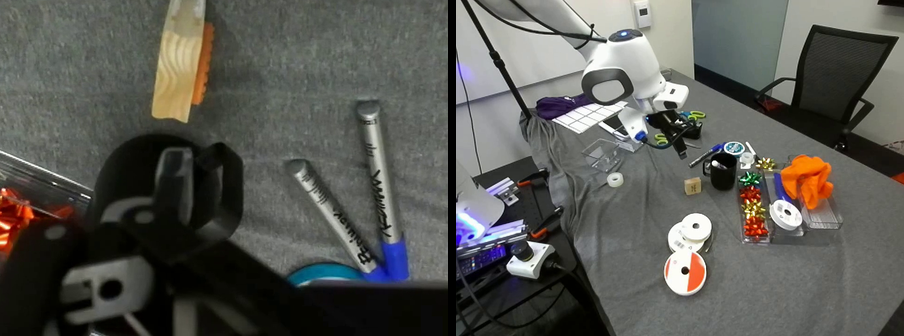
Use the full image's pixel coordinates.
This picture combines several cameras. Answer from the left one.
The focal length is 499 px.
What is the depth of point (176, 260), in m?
0.10
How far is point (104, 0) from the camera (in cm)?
27.8
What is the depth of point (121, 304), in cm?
11.5
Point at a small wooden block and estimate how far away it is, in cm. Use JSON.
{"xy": [179, 59], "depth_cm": 24.5}
